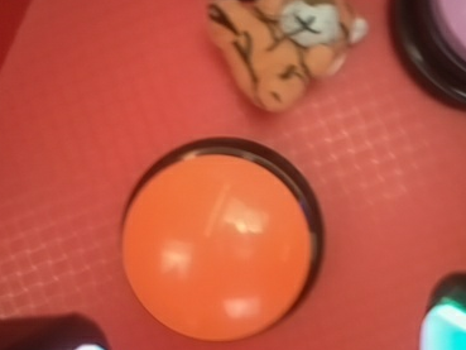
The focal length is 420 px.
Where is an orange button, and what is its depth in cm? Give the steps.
Pixel: (211, 210)
Edge pixels: (218, 154), (218, 340)
Size in pixels = 340 - 154 = 186 px
True size: about 7.1 cm
Depth = focal length * true size / size in pixels = 420 * 7.1 / 186 = 16.0 cm
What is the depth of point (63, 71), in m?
0.188
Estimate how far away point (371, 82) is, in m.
0.191
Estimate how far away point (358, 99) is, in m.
0.191
